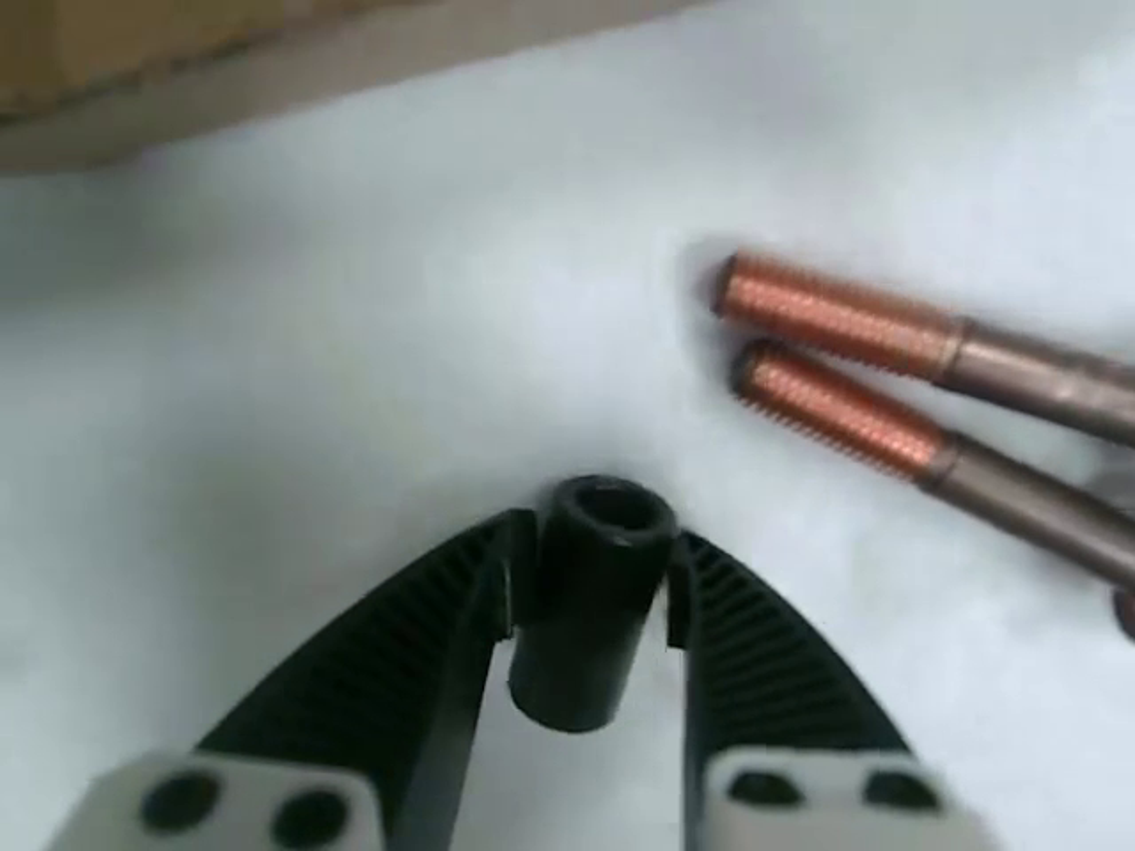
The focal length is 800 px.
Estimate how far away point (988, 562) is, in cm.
11.6
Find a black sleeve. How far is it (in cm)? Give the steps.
Location: (589, 621)
Edge pixels: (526, 586), (644, 620)
Span in pixels = √((644 - 526)² + (620 - 586)²) = 123 px
Real span ≈ 1.8 cm
Depth = focal length × real span / span in pixels = 800 × 1.8 / 123 = 11.7 cm
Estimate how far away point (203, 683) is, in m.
0.14
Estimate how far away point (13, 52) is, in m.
0.09
